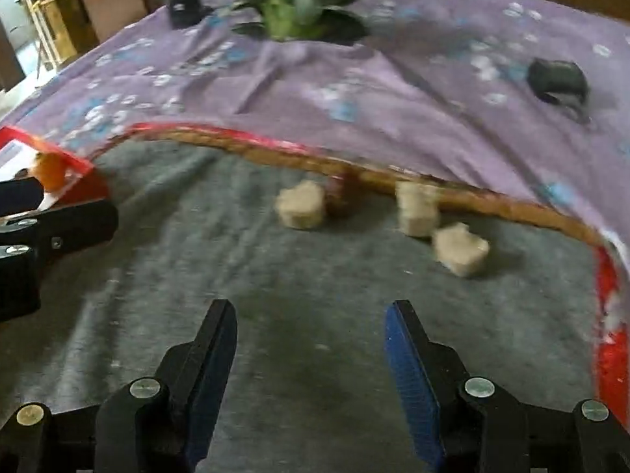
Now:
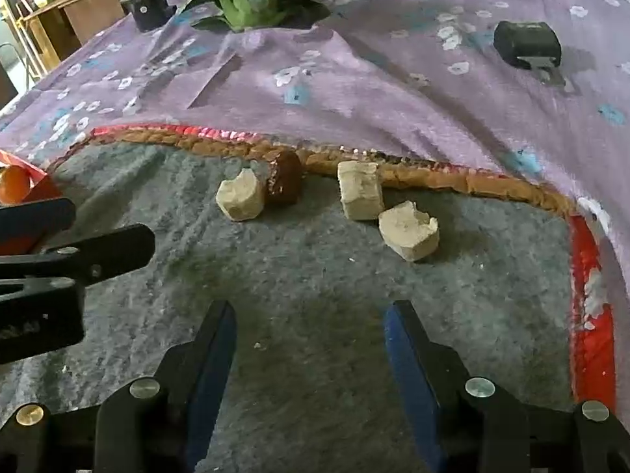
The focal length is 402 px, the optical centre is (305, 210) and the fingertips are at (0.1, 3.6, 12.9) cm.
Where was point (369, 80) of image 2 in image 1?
[414, 104]
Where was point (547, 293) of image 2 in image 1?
[575, 310]
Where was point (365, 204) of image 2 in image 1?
[424, 223]
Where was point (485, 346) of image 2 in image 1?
[525, 353]
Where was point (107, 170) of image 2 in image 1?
[152, 167]
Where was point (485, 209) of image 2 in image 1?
[524, 234]
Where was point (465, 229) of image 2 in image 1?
[507, 250]
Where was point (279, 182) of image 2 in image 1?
[343, 196]
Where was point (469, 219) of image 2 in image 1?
[511, 242]
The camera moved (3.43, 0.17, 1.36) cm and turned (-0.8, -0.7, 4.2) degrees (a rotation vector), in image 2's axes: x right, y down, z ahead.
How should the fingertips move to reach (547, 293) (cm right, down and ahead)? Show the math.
Same point in image 1: (575, 310)
Lens distortion: too large to triangulate
Depth ~ 14.1 cm
Right of the camera ~ 10.0 cm
Down from the camera ~ 3.4 cm
Offset = (right, down, depth) - fingertips = (10.0, 3.4, 14.1) - (0.1, 3.6, 12.9) = (9.9, -0.2, 1.2) cm
Would the fingertips close on that exact spot? no
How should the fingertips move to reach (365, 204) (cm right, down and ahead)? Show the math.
Same point in image 1: (424, 223)
Lens distortion: small
Corrected for the turn = (424, 223) rotated by (0.8, 0.7, -4.2) degrees = (430, 208)
Disparity in x = 430 - 365 = 65 px
Pixels from centre = 430 - 305 = 125 px
Depth = (focal length * move right - pixels from centre * move ahead) / disparity = (402 * 3.43 - 125 * 1.36) / 65 = (1378.86 - 170) / 65 = 1208.86 / 65 = 18.6 cm
Right of the camera = (x - centre x) * depth / focal length = (365 - 305) * 18.6 / 402 = 2.8 cm
Down from the camera = (y - centre y) * depth / focal length = (204 - 210) * 18.6 / 402 = -0.3 cm
Offset = (right, down, depth) - fingertips = (2.8, -0.3, 18.6) - (0.1, 3.6, 12.9) = (2.7, -3.9, 5.7) cm
Would the fingertips close on that exact spot? no
